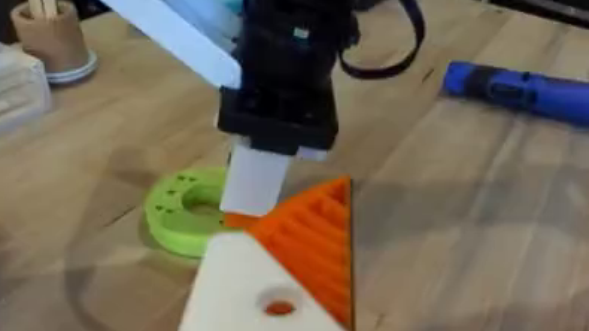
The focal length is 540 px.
Question: Which is further into the scene, the spot at (430, 239) or the spot at (422, 3)?
Answer: the spot at (422, 3)

Question: Which is further into the scene, the spot at (175, 163) or the disc at (184, 209)?
Answer: the spot at (175, 163)

Question: Which is further into the scene, the spot at (518, 252) or the spot at (404, 166)?
Answer: the spot at (404, 166)

Question: Please tell me the depth of the spot at (210, 231) as seen from the camera. Give it in m.
Answer: about 0.390m

Question: What distance is the spot at (397, 279) from the camera at, in m?
Answer: about 0.386m

